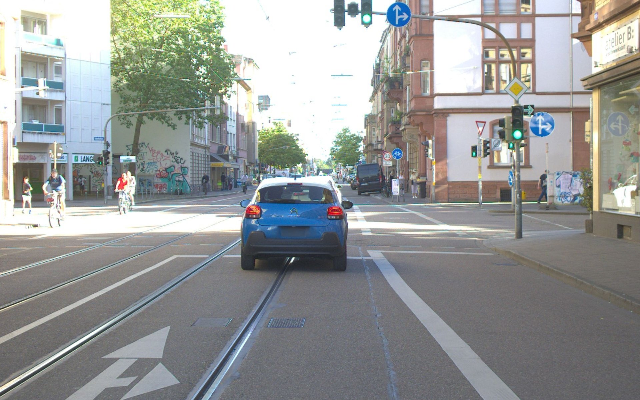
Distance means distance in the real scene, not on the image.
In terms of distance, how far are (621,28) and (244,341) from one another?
1580cm

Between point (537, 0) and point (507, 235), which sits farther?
point (537, 0)

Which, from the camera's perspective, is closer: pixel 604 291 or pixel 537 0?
pixel 604 291

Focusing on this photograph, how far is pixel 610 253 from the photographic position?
19677 millimetres

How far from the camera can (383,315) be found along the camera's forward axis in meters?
12.3

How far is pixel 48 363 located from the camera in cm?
928

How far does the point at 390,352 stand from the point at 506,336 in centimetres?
152

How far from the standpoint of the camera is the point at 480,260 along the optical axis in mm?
21099

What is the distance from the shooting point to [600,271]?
1678 cm

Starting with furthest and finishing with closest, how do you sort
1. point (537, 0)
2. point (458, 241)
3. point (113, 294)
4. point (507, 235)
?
point (537, 0) > point (507, 235) > point (458, 241) > point (113, 294)

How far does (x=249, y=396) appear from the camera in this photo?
798 cm

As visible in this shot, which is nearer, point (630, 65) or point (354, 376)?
point (354, 376)

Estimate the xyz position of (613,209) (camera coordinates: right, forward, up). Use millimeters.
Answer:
(6363, 24587, -288)

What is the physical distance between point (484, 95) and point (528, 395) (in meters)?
52.5

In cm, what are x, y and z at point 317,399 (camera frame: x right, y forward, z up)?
(-1, 780, -138)

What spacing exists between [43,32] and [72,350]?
6389 centimetres

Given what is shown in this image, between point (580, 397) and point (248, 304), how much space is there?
6.05 meters

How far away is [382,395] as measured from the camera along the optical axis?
26.3 ft

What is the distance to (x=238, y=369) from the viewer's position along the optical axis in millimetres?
8872

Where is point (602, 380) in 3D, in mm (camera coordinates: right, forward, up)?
(2132, 8559, -1377)

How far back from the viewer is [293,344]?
10334mm

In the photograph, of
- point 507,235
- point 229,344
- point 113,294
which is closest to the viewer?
point 229,344

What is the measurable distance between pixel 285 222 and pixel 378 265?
8.14 feet
